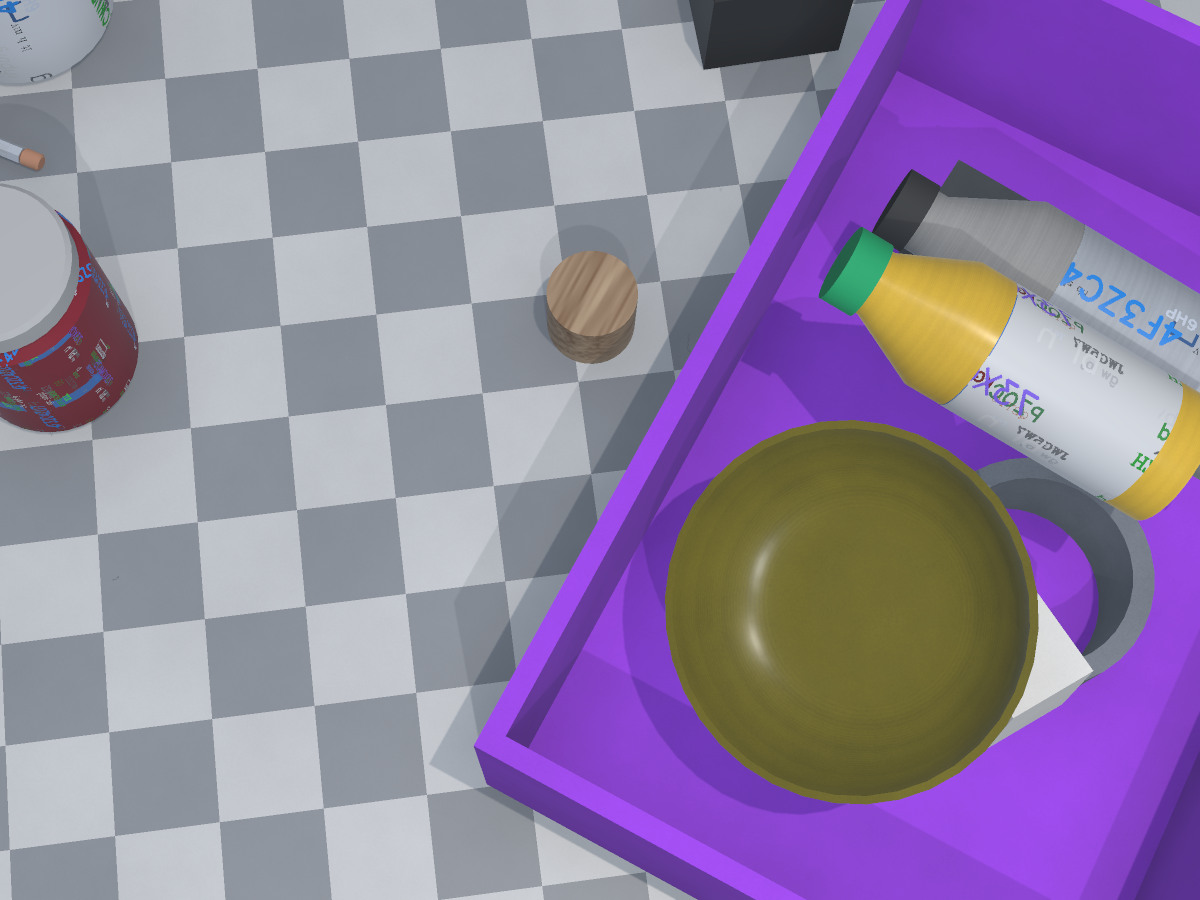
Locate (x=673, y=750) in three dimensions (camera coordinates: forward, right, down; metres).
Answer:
(0.749, 0.030, 0.123)

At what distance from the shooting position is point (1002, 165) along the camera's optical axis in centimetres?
82.7

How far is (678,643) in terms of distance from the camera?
2.228ft

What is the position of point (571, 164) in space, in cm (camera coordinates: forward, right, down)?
(82.6, -1.3, -12.9)

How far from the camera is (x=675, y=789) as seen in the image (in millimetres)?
745

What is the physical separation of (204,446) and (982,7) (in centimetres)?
37.7

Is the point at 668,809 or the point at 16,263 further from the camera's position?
the point at 668,809

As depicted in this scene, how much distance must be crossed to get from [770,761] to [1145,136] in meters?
0.325

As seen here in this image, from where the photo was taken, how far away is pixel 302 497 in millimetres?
779

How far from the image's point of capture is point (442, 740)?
75.1 centimetres

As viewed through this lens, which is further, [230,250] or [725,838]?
[230,250]

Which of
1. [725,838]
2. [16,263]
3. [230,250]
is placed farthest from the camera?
[230,250]

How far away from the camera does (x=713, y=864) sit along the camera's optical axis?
0.622 meters

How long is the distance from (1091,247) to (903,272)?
0.092 m

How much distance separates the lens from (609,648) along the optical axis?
0.761m

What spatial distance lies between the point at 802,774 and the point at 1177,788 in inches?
7.24

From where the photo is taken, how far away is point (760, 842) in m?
0.739
